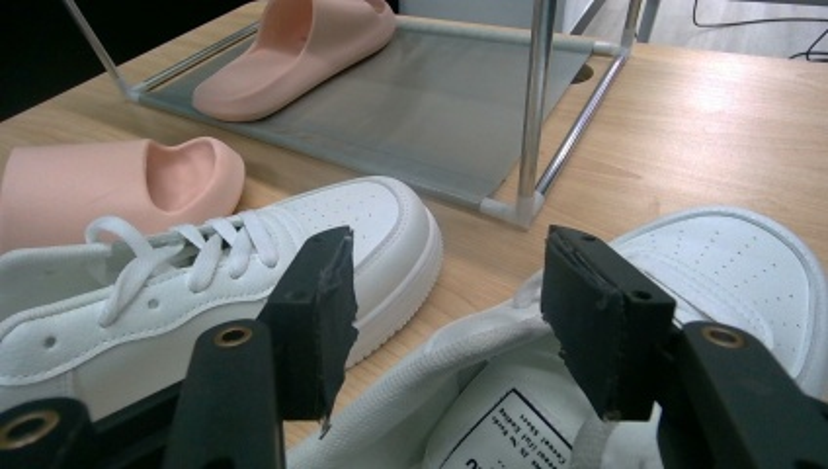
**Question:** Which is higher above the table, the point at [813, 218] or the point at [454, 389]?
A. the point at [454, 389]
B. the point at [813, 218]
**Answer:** A. the point at [454, 389]

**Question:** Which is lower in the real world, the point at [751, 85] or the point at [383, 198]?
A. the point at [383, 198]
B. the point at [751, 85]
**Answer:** B. the point at [751, 85]

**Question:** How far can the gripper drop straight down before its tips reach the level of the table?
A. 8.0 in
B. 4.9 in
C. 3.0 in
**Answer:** B. 4.9 in

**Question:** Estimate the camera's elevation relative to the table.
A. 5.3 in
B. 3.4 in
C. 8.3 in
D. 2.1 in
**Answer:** C. 8.3 in

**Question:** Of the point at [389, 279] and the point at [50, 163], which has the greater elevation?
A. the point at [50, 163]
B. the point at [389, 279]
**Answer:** A. the point at [50, 163]

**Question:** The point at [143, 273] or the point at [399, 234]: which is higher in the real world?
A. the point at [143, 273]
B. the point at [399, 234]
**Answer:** A. the point at [143, 273]

